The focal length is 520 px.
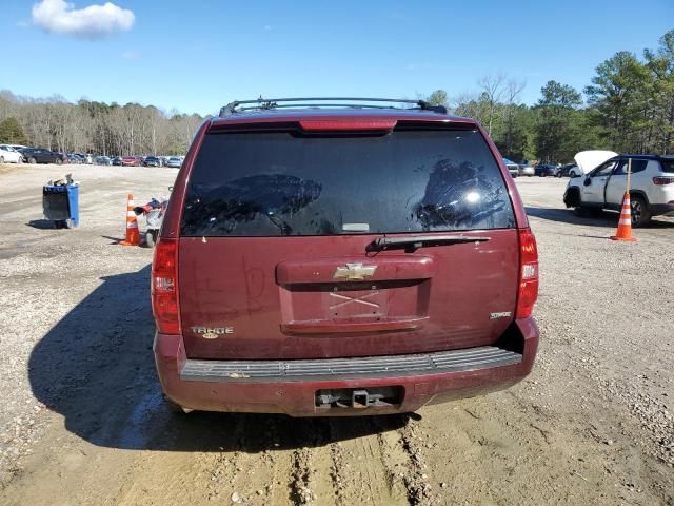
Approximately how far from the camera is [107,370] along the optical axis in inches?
173

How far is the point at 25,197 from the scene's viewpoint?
64.6 feet

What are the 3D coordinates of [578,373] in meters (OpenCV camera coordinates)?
(2.03, 1.01, 4.39)

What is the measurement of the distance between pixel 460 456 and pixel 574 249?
8.34 meters

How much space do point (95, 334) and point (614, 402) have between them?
468 centimetres

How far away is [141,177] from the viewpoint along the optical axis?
37562 millimetres

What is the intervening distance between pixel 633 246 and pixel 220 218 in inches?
415

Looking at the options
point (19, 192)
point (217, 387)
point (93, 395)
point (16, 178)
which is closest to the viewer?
point (217, 387)

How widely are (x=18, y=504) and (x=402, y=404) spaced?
207cm

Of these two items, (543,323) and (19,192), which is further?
(19,192)

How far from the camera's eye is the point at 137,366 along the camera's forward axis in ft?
14.7

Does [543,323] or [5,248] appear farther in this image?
[5,248]

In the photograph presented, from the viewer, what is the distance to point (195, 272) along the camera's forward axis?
106 inches

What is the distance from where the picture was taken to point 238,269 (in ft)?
8.84

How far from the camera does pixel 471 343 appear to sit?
9.86ft

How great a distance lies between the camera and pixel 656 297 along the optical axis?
680 cm

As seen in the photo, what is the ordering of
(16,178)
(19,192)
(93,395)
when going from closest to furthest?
(93,395)
(19,192)
(16,178)

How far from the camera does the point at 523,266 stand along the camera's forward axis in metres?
2.96

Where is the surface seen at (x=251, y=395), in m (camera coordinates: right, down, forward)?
(-0.44, 0.74, 2.69)

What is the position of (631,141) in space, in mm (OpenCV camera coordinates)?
(42632, -16092, 75688)

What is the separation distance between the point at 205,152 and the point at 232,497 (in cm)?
184

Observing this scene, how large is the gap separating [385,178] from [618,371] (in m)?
3.00

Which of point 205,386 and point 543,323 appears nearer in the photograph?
point 205,386
